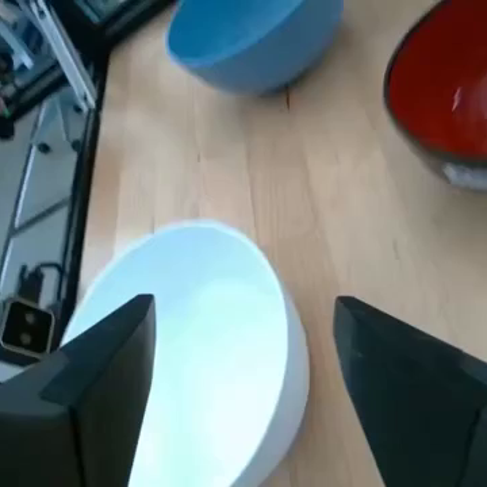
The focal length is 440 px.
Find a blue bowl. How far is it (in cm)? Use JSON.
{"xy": [272, 49], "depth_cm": 30.3}
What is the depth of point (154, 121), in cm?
46.8
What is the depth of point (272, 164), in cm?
33.3
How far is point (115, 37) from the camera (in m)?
0.615
